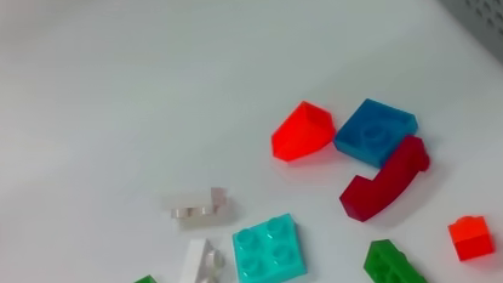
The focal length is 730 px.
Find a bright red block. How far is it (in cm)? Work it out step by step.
Pixel: (469, 232)
Endpoints: (464, 216), (477, 255)
Span in pixels = sqrt((477 - 464)**2 + (255 - 216)**2) = 41 px
Real span ~ 1.8 cm
Distance = focal length * real span / span in pixels = 730 * 1.8 / 41 = 32.0 cm
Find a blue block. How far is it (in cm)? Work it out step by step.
Pixel: (375, 129)
Endpoints: (354, 157), (396, 109)
Span in pixels = sqrt((396 - 354)**2 + (157 - 109)**2) = 64 px
Real span ~ 3.4 cm
Distance = focal length * real span / span in pixels = 730 * 3.4 / 64 = 38.8 cm
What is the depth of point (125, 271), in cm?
39.6
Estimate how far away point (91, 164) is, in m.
0.466
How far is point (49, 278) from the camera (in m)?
0.414
